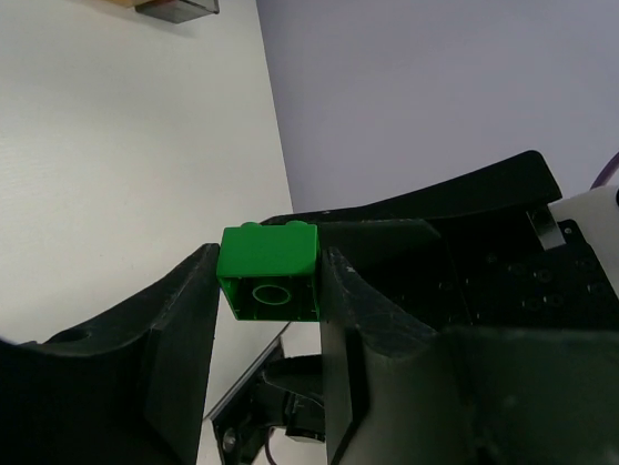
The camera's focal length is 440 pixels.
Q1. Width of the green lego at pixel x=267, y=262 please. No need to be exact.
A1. 30 mm

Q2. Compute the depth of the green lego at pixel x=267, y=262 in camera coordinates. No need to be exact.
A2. 133 mm

